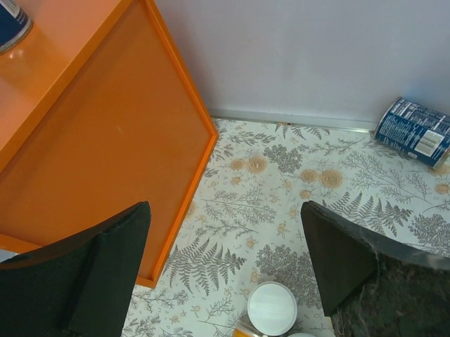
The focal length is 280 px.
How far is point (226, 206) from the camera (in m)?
0.541
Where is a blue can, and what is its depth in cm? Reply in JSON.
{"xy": [410, 128], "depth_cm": 43.8}
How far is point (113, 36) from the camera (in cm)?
32.4
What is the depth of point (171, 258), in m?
0.518
